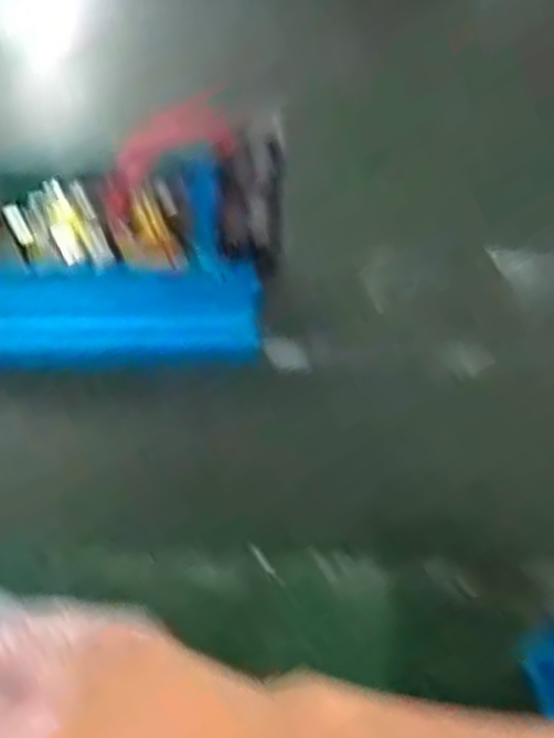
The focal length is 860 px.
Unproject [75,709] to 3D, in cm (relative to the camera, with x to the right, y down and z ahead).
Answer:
(-7.5, 12.7, 31.1)

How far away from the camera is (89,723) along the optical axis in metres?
0.308

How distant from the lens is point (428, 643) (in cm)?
44.1

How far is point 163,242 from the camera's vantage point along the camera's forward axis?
57.5 centimetres

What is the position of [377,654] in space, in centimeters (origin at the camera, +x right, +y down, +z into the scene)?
(5.1, 14.9, 45.6)

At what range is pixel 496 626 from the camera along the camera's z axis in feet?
1.461

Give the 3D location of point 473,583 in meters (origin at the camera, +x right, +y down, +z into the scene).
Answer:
(0.101, 0.113, 0.468)

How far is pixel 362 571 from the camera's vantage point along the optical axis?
0.457 meters

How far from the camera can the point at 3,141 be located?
133.8 cm

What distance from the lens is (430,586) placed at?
1.516 feet

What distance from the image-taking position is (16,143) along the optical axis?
4.407 feet

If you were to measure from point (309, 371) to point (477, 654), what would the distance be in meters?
0.213

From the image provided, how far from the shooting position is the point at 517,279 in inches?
26.90

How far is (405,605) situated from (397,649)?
23 mm
